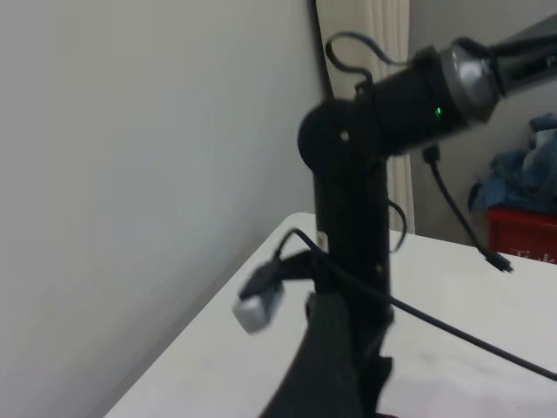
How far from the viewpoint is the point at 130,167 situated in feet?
2.876

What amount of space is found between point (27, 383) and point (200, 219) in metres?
0.435

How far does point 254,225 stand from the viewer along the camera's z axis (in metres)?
1.284

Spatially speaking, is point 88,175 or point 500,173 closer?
point 88,175

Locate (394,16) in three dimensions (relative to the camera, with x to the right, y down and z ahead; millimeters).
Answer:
(277, -503, 1353)

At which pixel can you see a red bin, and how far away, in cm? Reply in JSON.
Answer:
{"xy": [523, 239], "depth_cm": 185.1}

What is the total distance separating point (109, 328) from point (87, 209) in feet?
0.718

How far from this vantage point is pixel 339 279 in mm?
459

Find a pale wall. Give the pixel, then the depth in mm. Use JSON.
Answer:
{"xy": [130, 174], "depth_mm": 881}

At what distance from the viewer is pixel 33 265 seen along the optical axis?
2.451 feet

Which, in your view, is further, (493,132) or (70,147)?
(493,132)

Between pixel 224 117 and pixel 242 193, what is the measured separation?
0.193 m

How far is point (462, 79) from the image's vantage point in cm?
37.8

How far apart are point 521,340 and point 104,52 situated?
73.3 centimetres

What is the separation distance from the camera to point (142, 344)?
0.989m

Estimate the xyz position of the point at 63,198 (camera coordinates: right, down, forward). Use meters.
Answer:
(-0.318, -0.025, 0.771)

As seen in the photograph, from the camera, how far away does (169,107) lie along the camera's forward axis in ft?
3.066

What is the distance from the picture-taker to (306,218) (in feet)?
3.864

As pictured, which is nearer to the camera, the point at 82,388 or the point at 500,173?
the point at 82,388
